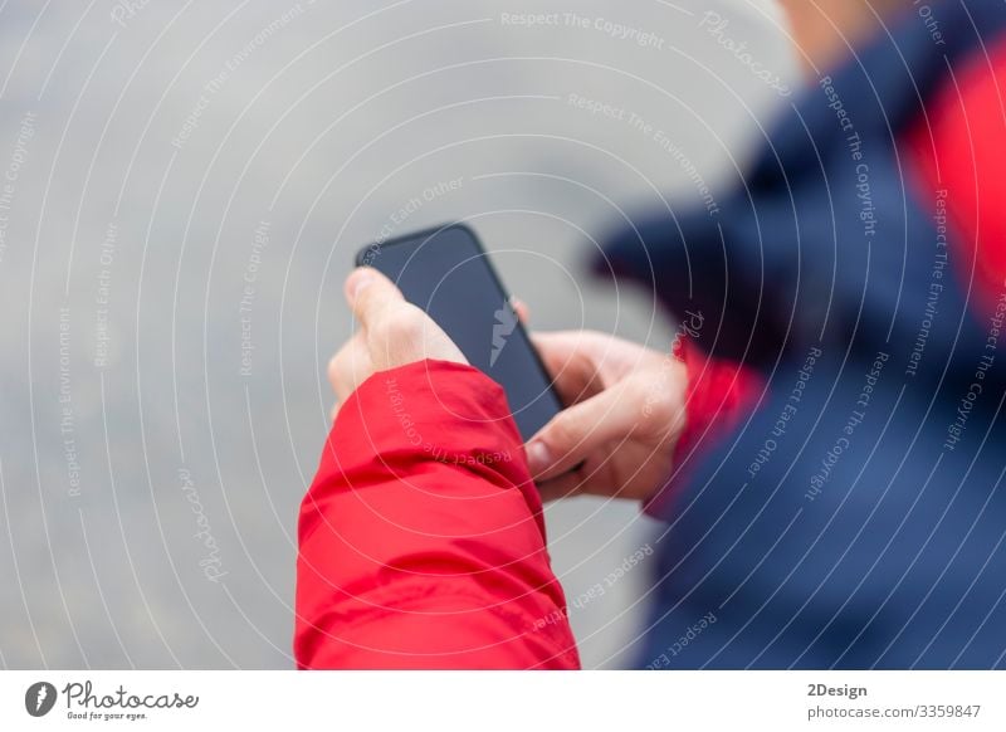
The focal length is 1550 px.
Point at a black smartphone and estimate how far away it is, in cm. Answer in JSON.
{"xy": [469, 312], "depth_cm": 84.6}
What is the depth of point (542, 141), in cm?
85.1
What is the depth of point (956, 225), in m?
0.836
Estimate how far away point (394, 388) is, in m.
0.793
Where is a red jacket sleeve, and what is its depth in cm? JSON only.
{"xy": [428, 535], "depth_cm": 75.6}
